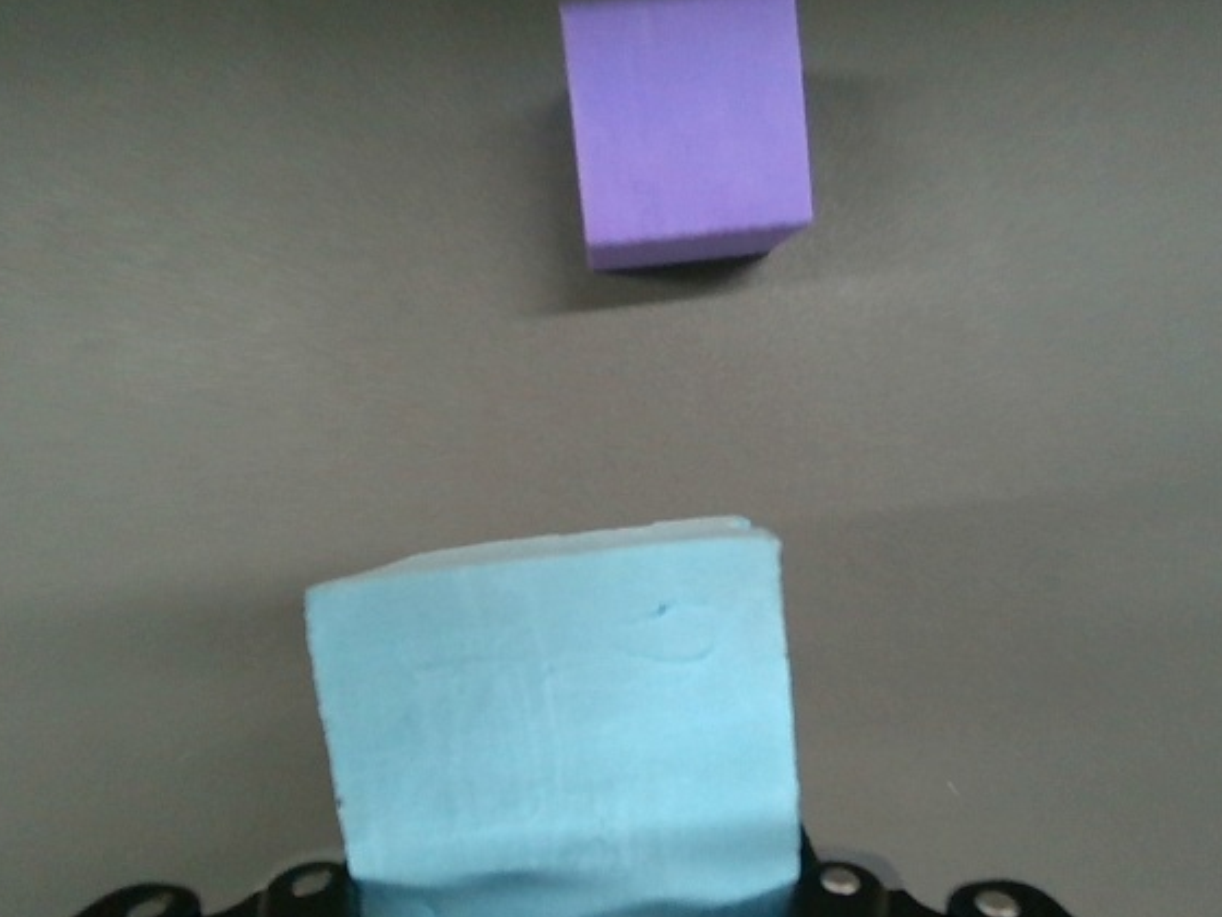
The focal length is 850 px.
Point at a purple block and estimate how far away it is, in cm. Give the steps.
Position in the image: (684, 75)
Edges: (573, 136), (804, 113)
Size in pixels = sqrt((804 - 573)^2 + (136 - 113)^2) = 232 px
Physical size: about 6.3 cm
Distance from the camera = focal length * physical size / size in pixels = 850 * 6.3 / 232 = 23.1 cm
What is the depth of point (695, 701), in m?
0.112
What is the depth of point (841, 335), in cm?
29.1
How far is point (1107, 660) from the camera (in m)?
0.314
